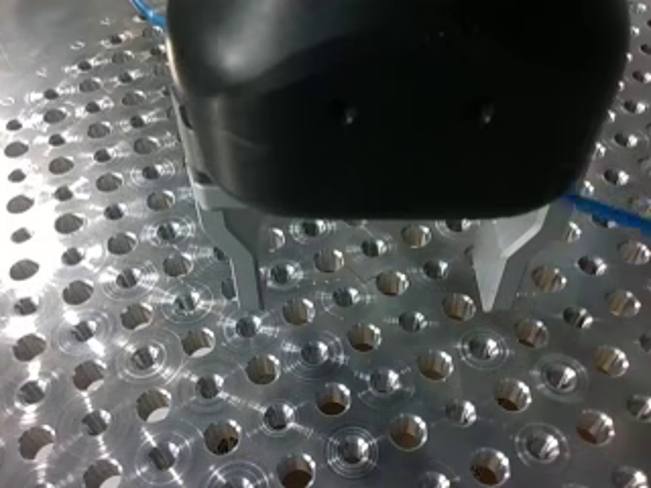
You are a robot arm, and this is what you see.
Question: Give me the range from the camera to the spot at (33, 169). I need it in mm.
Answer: The depth is 212 millimeters.

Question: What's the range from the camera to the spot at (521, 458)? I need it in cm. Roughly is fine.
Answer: Approximately 14 centimeters.

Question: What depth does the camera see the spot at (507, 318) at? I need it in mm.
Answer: That's 169 millimeters.

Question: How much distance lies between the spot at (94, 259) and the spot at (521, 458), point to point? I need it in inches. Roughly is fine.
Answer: Estimated: 5 inches.

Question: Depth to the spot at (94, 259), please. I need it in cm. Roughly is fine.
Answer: It's about 19 centimeters away.

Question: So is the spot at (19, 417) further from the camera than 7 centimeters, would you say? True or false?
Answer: true

